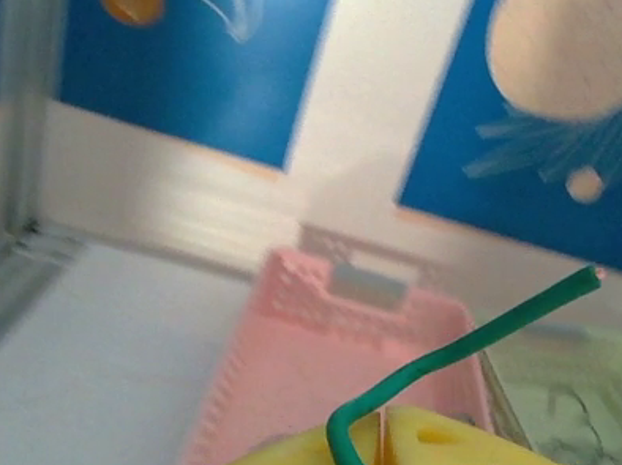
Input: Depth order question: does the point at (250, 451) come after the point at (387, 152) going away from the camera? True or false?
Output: False
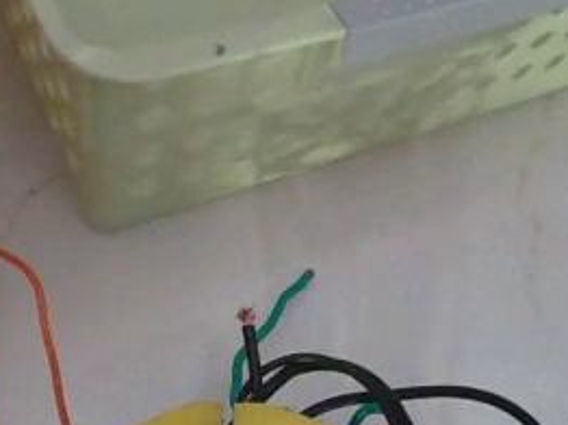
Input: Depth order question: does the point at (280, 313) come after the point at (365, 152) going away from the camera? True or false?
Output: False
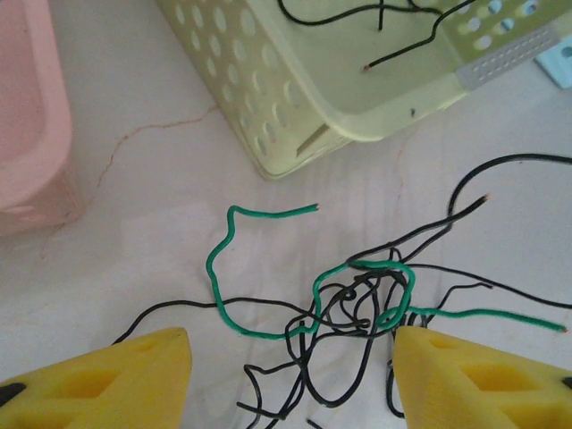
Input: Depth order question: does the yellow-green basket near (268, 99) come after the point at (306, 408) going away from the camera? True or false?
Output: False
